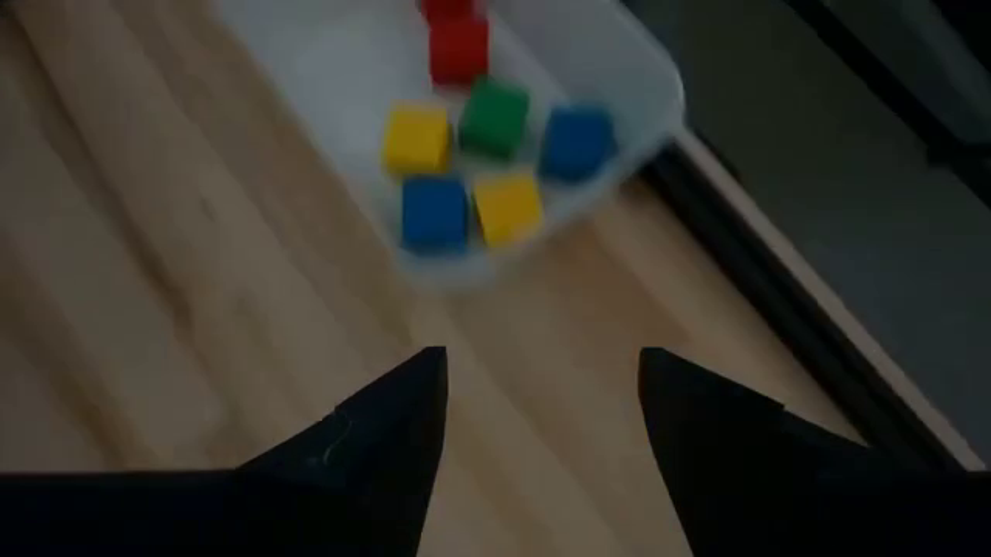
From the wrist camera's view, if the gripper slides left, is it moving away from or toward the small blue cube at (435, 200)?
toward
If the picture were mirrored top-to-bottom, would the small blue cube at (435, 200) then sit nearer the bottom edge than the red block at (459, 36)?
no
